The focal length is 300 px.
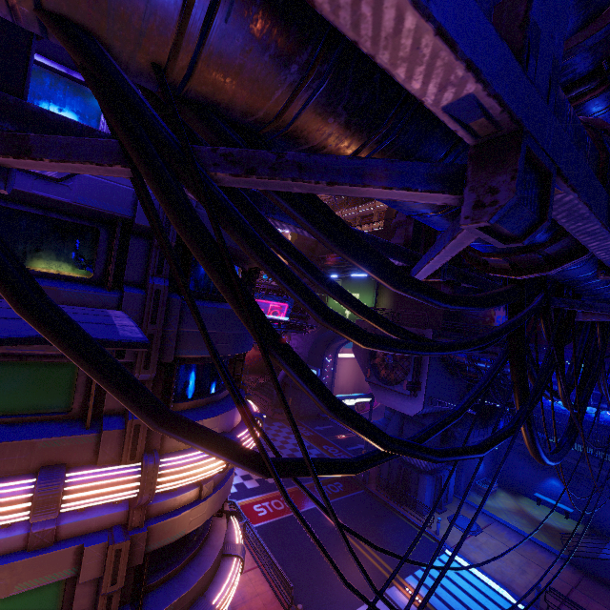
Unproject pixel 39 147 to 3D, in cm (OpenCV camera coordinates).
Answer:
(-135, -80, 155)

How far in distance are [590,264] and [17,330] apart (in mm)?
6150

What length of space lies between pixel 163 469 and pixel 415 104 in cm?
806

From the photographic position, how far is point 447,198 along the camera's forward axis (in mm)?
1344

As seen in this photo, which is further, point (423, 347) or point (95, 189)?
point (95, 189)

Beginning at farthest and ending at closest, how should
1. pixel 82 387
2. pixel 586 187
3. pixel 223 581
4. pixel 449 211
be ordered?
1. pixel 223 581
2. pixel 82 387
3. pixel 449 211
4. pixel 586 187

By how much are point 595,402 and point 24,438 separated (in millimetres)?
22986

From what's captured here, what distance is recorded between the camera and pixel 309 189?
1445mm

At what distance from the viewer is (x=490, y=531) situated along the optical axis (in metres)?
21.2

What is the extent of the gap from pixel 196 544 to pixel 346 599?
10208 millimetres

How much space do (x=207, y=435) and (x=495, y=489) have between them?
1308 inches

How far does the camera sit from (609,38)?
357cm

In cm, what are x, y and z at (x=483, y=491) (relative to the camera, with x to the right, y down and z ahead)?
(1488, 1551, 2539)

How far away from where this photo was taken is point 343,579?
7.55 ft

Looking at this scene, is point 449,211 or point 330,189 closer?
point 330,189

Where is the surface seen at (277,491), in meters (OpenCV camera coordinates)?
(-2.03, 13.93, 22.80)

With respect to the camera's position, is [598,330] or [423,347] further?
[598,330]

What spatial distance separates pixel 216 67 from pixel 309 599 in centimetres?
1998

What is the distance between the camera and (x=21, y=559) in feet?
19.5

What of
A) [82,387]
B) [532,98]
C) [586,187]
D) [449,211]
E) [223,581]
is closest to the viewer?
[532,98]

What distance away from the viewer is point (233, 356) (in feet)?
36.3

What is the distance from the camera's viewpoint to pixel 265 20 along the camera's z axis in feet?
3.67

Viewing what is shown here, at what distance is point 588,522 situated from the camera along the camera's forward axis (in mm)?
6008
